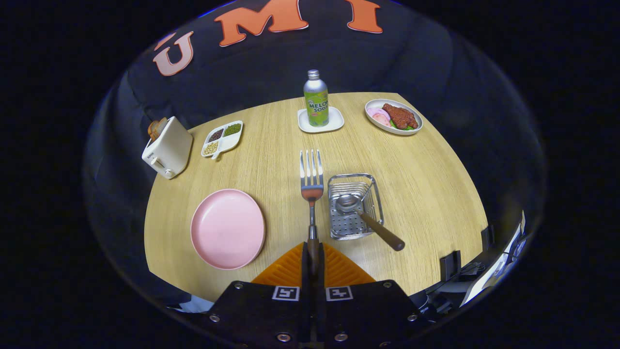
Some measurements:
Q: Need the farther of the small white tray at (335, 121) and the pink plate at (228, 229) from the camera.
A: The small white tray.
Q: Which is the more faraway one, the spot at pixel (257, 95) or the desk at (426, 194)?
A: The spot at pixel (257, 95).
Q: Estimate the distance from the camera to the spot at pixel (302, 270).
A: 3.7 inches.
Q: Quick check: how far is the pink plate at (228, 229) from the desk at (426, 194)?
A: 18.0 inches.
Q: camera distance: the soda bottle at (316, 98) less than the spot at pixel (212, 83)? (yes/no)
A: Yes.
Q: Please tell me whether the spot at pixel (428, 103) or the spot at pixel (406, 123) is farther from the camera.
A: The spot at pixel (428, 103).
